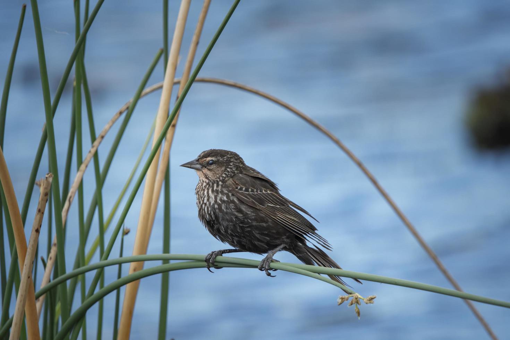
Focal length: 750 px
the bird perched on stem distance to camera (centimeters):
59.6
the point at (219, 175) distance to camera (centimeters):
64.0
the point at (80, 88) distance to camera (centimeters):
59.4
